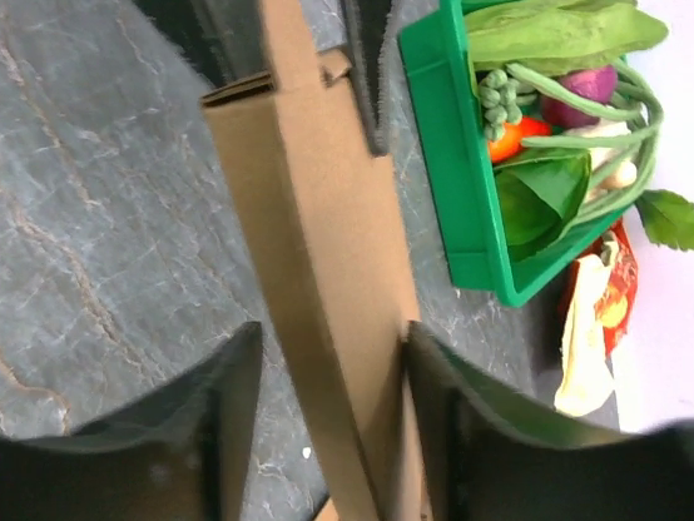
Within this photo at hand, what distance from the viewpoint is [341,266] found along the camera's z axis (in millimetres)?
110

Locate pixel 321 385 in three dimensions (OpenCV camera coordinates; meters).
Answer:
(-0.006, 0.029, 0.113)

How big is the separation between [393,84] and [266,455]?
28.6cm

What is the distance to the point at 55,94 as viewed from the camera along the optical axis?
0.220 m

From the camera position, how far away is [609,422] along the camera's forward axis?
72.6 cm

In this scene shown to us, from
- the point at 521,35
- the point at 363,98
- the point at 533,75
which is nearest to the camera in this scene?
the point at 363,98

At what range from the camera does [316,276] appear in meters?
0.098

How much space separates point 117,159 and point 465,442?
0.222 m

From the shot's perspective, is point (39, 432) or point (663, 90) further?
point (663, 90)

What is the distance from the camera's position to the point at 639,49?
1.574ft

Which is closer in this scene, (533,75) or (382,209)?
(382,209)

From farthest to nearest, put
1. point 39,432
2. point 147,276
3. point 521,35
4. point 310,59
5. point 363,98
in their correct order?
1. point 521,35
2. point 147,276
3. point 39,432
4. point 363,98
5. point 310,59

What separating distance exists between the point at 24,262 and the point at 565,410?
52.0cm

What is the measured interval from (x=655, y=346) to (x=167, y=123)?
2.377ft

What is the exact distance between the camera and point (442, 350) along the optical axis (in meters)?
0.118

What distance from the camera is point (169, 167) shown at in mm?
257

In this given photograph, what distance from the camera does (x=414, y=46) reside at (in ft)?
1.242

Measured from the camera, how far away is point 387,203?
14.4 cm

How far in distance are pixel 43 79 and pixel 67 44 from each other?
2.1cm

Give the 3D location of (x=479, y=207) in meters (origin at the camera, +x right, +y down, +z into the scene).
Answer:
(0.102, -0.041, 0.380)

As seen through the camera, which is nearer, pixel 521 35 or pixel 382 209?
pixel 382 209

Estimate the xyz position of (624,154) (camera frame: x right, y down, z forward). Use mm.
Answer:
(292, -111, 519)

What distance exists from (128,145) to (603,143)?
42.6 cm
